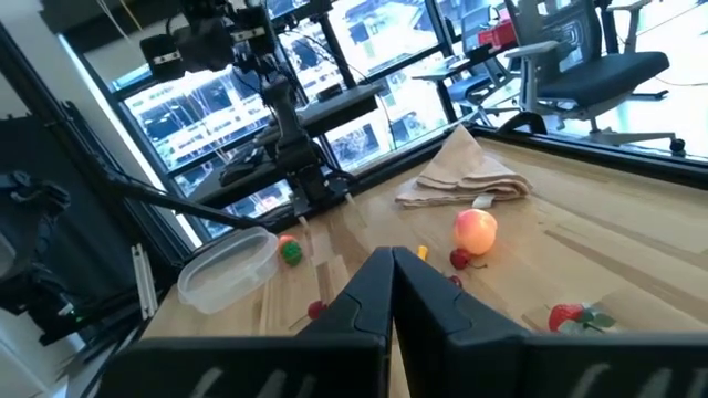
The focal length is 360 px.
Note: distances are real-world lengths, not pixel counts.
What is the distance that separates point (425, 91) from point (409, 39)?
1.644ft

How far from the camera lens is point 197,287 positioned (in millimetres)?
631

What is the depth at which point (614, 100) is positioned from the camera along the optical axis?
6.289ft

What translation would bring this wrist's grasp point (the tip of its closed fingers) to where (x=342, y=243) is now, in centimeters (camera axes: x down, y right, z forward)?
(5.1, -3.7, 47.0)

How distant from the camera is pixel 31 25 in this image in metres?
2.811

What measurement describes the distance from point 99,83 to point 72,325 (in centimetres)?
316.5

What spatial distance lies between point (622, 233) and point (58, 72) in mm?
3906

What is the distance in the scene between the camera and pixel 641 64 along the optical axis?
188.3cm

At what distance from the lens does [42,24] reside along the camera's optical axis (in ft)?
9.290

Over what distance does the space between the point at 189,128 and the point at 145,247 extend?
9.433ft

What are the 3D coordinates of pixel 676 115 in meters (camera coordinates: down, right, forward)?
(-0.556, 2.073, 2.329)

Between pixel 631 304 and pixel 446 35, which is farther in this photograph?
pixel 446 35

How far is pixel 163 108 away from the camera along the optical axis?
3166mm

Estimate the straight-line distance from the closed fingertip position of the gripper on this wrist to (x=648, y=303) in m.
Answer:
0.266

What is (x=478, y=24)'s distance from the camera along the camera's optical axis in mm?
3040

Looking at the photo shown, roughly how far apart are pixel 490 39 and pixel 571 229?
103.58 inches

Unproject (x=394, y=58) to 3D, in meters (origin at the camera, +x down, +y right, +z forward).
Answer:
(-1.360, 0.336, 3.429)

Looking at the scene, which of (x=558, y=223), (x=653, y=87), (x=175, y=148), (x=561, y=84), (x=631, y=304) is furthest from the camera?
(x=175, y=148)

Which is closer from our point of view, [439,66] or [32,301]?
[32,301]

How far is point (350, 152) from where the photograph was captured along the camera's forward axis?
3.552 meters

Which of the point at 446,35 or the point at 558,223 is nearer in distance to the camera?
the point at 558,223

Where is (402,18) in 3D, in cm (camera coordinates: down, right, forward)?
(-168.4, 39.6, 330.9)

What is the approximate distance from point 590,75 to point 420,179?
75.50 inches

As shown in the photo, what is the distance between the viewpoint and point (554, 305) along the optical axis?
0.300 metres

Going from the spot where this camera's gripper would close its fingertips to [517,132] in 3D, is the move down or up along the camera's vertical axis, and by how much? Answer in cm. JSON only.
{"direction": "up", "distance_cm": 14.6}

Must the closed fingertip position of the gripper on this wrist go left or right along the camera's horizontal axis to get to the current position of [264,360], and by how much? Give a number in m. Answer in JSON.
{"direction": "left", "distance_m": 0.020}

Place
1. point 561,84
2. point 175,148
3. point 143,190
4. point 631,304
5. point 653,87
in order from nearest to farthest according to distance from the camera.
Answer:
1. point 631,304
2. point 143,190
3. point 561,84
4. point 653,87
5. point 175,148
